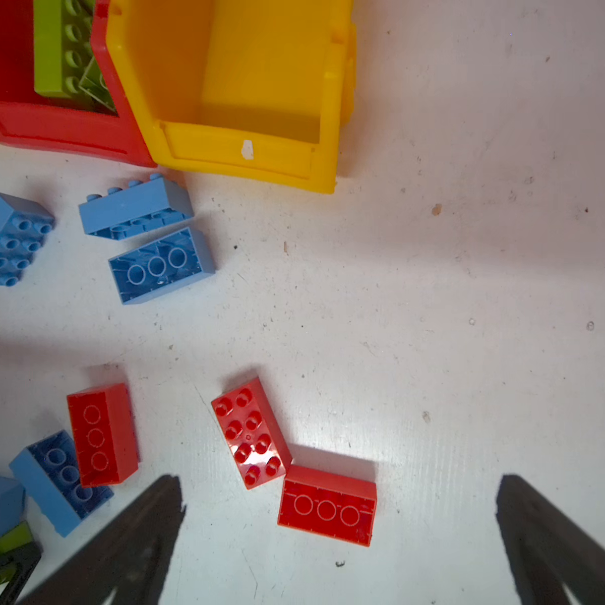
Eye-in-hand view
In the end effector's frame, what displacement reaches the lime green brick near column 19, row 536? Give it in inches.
left by 9.7 inches, down by 7.4 inches and forward by 4.0 inches

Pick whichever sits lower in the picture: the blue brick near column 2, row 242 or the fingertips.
the fingertips

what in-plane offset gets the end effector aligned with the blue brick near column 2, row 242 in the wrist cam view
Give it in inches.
left by 9.1 inches and up by 0.6 inches

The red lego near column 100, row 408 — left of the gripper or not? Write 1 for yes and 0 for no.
1

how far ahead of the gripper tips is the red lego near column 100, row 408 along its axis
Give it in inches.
5.0 inches

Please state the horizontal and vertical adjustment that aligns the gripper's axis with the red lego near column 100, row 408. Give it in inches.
left by 6.6 inches and down by 3.4 inches

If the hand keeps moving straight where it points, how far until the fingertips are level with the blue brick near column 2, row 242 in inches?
6.8 inches

